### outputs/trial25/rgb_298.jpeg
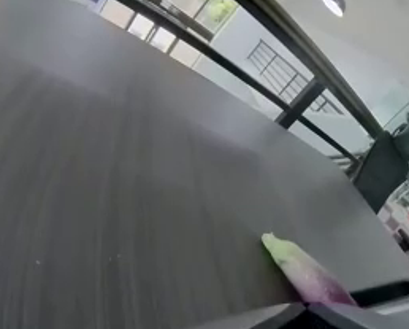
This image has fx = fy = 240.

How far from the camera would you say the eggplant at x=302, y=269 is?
20.6 cm

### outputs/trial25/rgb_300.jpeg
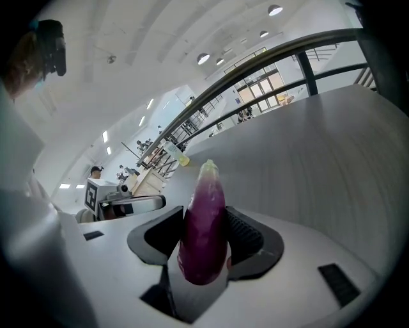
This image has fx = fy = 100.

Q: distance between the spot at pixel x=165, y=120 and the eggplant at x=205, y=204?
635.3 cm

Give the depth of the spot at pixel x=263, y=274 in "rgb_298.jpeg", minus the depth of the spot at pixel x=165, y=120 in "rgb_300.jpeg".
-521.7 cm

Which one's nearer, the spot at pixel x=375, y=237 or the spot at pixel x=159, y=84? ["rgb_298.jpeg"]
The spot at pixel x=159, y=84

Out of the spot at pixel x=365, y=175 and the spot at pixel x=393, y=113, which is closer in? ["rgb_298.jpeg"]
The spot at pixel x=365, y=175

